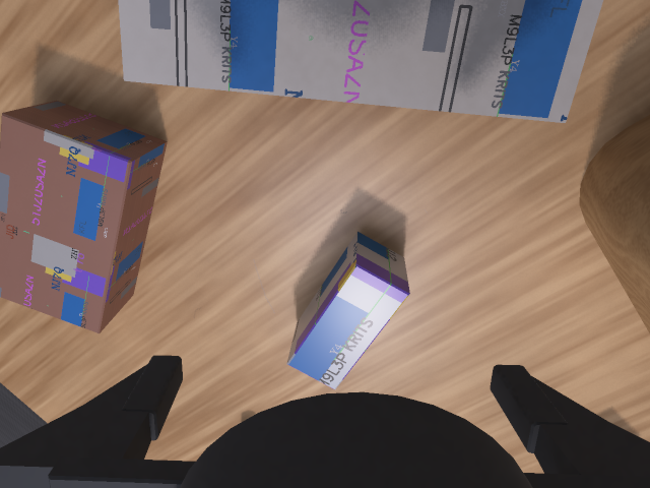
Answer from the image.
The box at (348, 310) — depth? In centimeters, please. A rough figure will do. about 24 cm
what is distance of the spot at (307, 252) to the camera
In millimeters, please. about 279 mm
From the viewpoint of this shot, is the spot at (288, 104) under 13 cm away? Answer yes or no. no
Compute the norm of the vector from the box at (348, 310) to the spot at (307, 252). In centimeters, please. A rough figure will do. about 5 cm
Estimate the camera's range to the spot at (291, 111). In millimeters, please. about 247 mm
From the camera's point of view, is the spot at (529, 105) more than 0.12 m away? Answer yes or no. yes
